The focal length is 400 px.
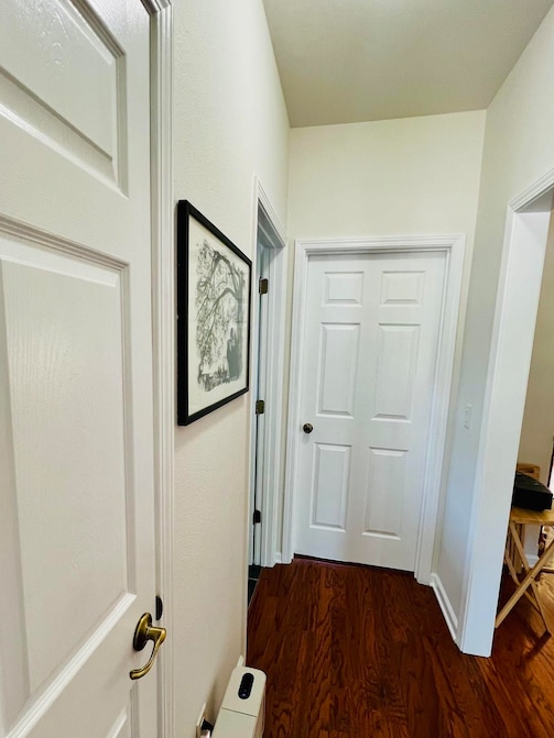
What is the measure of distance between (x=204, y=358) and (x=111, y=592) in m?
0.56

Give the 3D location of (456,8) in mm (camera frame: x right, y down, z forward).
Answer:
(666, -1351, 1665)

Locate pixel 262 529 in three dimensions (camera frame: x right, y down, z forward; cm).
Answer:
(-10, 105, 254)

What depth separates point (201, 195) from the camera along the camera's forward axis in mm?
996

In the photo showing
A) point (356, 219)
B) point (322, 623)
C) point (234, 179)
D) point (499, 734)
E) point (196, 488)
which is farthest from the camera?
point (356, 219)

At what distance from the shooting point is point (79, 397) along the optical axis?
1.76 ft

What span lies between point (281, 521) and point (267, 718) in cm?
116

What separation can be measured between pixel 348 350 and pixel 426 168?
1.07 m

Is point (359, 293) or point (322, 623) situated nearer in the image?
point (322, 623)

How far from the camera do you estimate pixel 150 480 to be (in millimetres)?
748

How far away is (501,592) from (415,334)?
65.3 inches

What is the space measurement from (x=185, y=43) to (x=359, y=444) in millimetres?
2174

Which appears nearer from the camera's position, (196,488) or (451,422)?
(196,488)

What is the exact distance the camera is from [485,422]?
6.24 ft

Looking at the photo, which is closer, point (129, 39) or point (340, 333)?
point (129, 39)

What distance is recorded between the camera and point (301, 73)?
198 centimetres

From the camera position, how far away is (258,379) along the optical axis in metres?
2.47

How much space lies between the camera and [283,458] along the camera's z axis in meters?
2.58

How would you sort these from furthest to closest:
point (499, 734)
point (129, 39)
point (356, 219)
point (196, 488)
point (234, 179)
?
point (356, 219) > point (499, 734) > point (234, 179) > point (196, 488) > point (129, 39)

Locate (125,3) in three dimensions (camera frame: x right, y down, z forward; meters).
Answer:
(-0.24, -0.56, 0.64)

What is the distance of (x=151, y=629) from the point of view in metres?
0.72

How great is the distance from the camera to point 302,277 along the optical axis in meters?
2.50

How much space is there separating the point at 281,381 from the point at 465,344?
1052 millimetres
